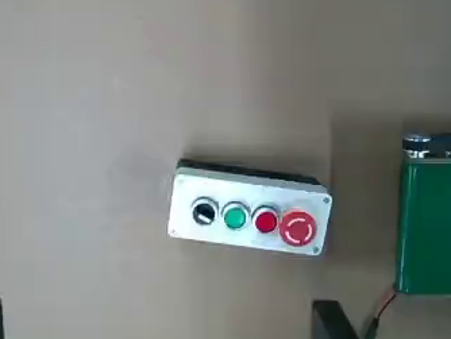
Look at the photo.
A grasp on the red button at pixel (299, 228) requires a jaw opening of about 4 centimeters.
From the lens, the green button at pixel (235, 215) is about 55 centimeters away.
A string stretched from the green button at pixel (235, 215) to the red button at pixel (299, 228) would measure 7 centimeters.
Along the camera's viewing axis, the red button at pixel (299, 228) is 54 centimeters out.
